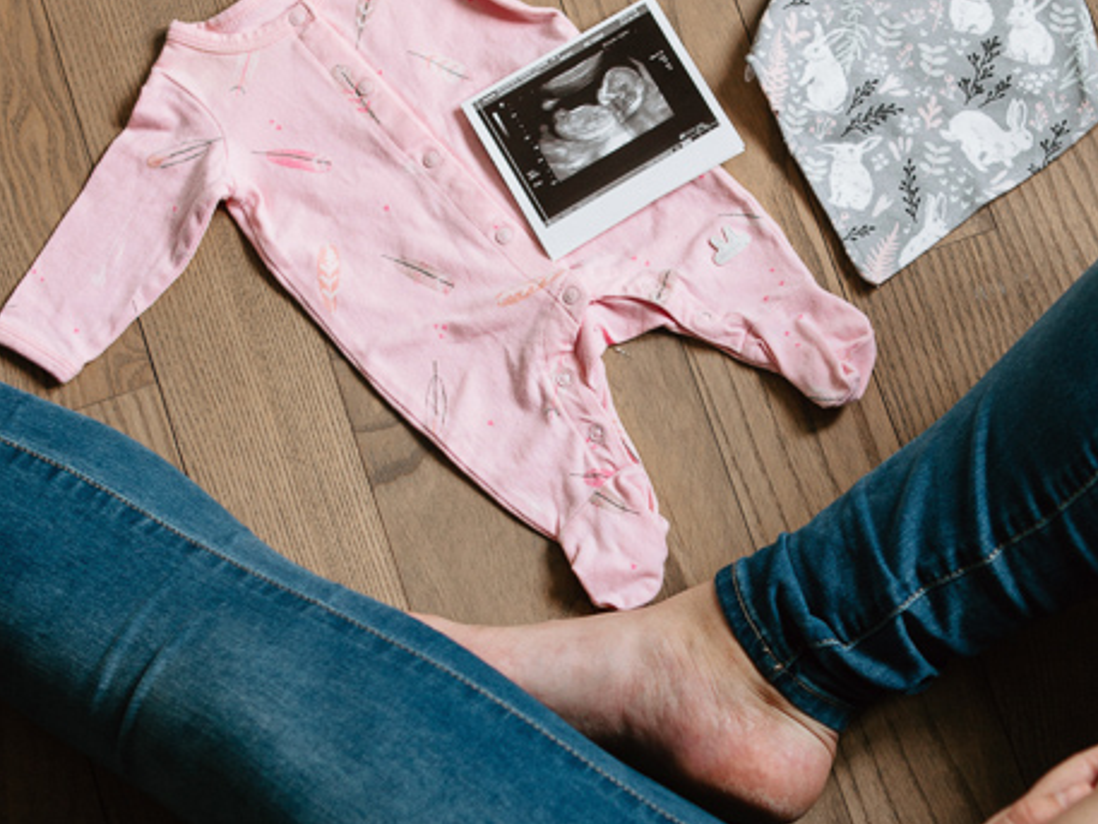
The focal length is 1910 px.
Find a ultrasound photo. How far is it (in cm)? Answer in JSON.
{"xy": [601, 128], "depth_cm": 101.3}
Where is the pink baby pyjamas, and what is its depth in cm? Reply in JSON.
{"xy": [428, 186], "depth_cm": 100.5}
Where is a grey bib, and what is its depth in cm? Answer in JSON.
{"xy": [923, 85], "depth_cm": 102.2}
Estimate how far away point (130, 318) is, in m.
0.996
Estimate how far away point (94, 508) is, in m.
0.855
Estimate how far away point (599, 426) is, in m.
0.990
